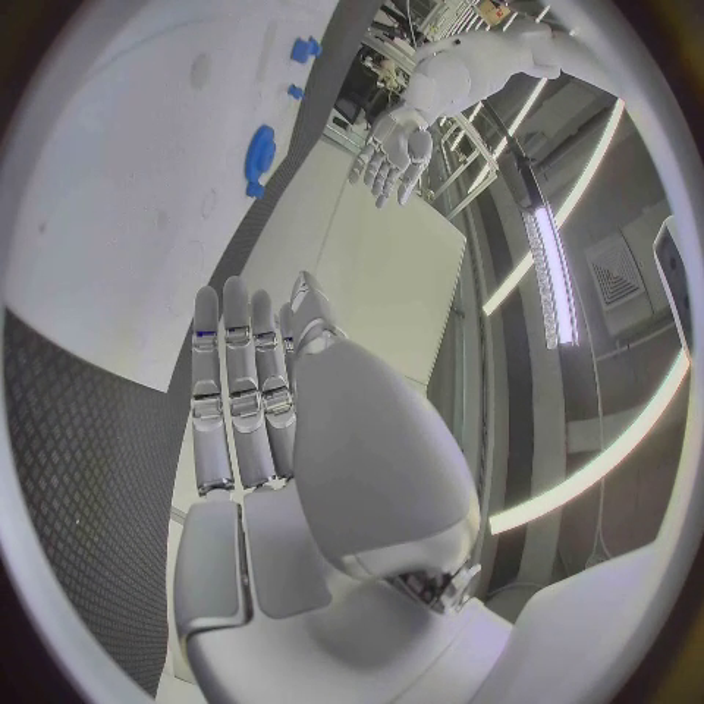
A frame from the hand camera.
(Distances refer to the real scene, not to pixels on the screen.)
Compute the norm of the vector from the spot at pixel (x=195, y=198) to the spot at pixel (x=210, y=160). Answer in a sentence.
The actual distance between the spot at pixel (x=195, y=198) and the spot at pixel (x=210, y=160) is close to 30 mm.

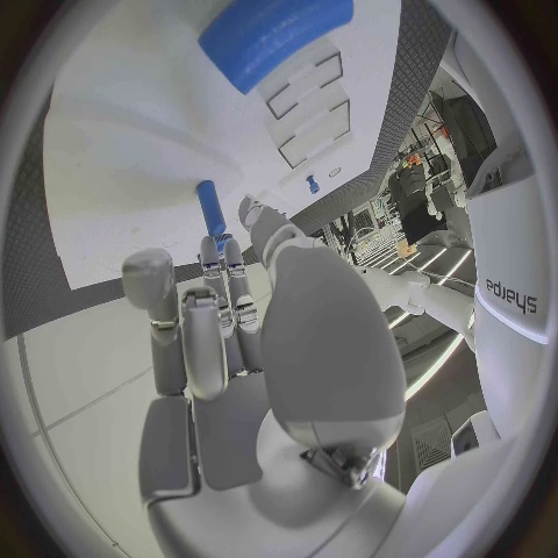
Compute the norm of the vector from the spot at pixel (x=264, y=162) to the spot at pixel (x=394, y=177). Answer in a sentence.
The actual distance between the spot at pixel (x=264, y=162) and the spot at pixel (x=394, y=177) is close to 1996 mm.

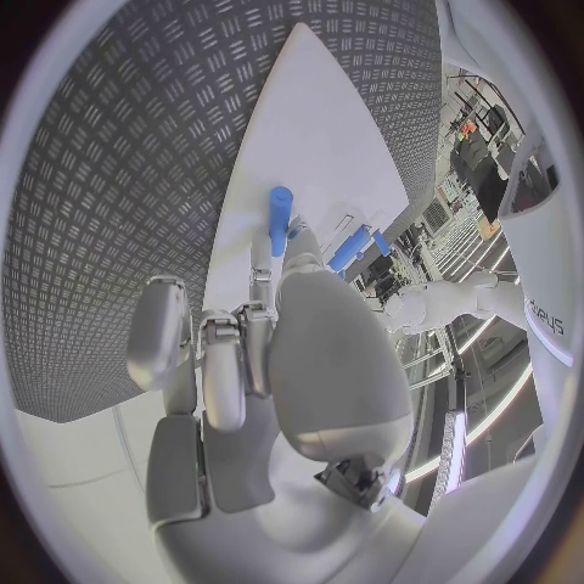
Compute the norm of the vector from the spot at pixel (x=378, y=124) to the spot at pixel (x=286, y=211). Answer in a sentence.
The actual distance between the spot at pixel (x=378, y=124) and the spot at pixel (x=286, y=211) is close to 95 mm.

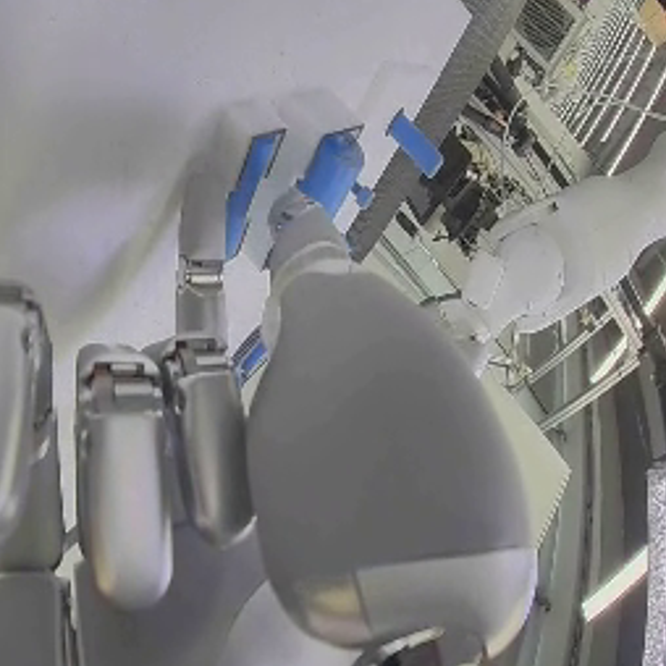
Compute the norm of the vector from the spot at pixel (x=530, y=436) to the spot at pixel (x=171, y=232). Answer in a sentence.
The actual distance between the spot at pixel (x=530, y=436) and the spot at pixel (x=171, y=232) is close to 1434 mm.

